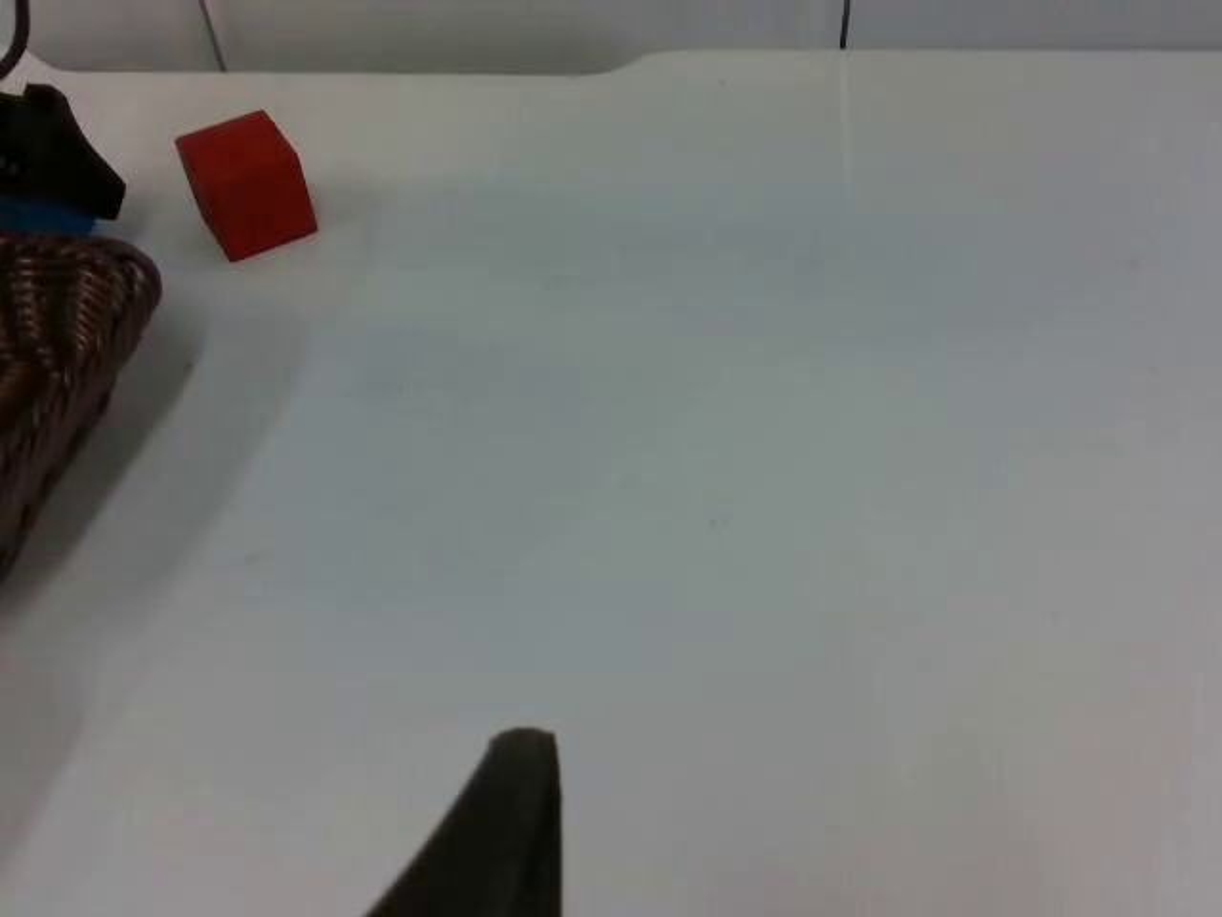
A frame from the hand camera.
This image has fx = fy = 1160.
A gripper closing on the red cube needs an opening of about 2.1 in.
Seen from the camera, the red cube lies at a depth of 22.9 in.
